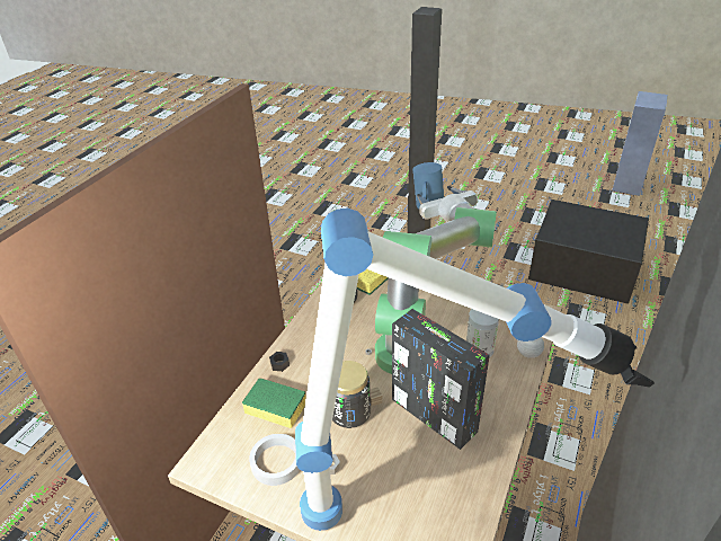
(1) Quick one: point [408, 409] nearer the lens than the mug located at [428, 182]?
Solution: Yes.
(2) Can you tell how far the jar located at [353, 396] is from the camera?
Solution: About 1.10 m.
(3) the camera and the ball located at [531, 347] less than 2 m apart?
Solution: Yes.
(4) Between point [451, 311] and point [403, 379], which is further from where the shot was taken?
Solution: Point [451, 311].
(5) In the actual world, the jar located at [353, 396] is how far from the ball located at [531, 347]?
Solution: About 0.41 m.
